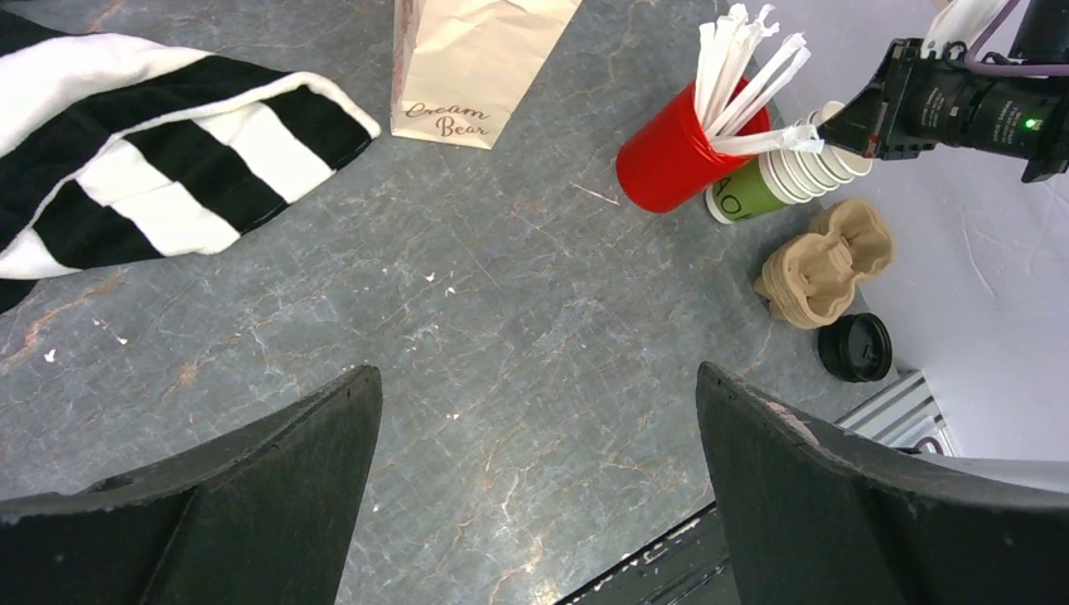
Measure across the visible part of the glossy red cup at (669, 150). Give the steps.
Real size ≈ 9.6 cm
Edges: (648, 124), (700, 190)
Size in pixels = sqrt((700 - 648)^2 + (190 - 124)^2) = 84 px
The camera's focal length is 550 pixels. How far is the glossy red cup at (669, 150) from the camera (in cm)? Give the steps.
Distance from the camera = focal length * real size / size in pixels = 550 * 9.6 / 84 = 62.9 cm
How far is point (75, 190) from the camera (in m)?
0.441
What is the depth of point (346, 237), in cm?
54.1
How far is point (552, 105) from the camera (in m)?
0.672
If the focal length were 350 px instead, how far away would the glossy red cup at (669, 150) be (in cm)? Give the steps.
Distance from the camera = focal length * real size / size in pixels = 350 * 9.6 / 84 = 40.0 cm
